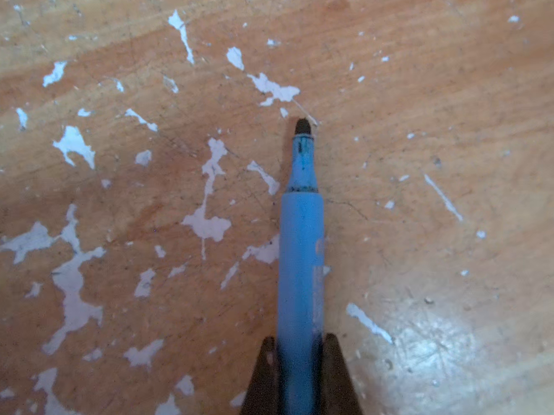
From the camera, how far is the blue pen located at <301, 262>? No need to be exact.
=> About 91 mm.
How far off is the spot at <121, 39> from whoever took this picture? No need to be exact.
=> About 116 mm.
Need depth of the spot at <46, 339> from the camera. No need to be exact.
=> About 109 mm.
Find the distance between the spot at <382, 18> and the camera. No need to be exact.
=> About 109 mm.
